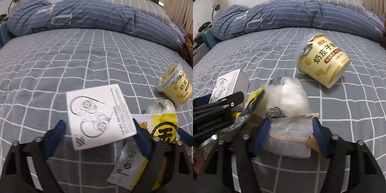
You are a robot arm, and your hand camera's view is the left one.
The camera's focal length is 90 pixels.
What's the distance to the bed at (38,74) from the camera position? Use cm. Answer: Looks like 17.7 centimeters.
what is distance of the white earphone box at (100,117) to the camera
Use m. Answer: 0.094 meters from the camera.
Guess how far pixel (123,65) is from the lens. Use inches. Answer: Around 9.0 inches.
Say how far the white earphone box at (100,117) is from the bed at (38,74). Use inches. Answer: It comes to 6.9 inches.
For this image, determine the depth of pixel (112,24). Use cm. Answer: That's 42.9 centimeters.
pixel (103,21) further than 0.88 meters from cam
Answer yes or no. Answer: no
